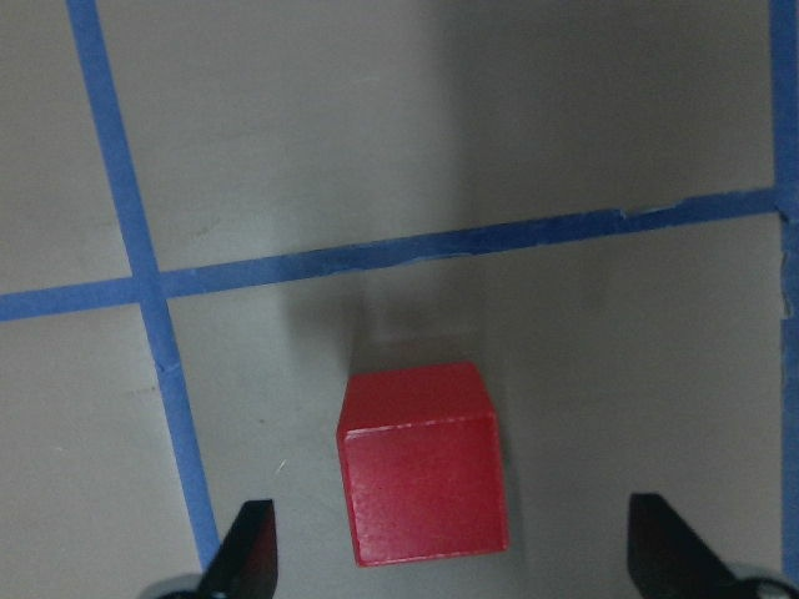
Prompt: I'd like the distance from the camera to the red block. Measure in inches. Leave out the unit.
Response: 7.0

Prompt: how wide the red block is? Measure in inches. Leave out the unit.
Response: 2.0

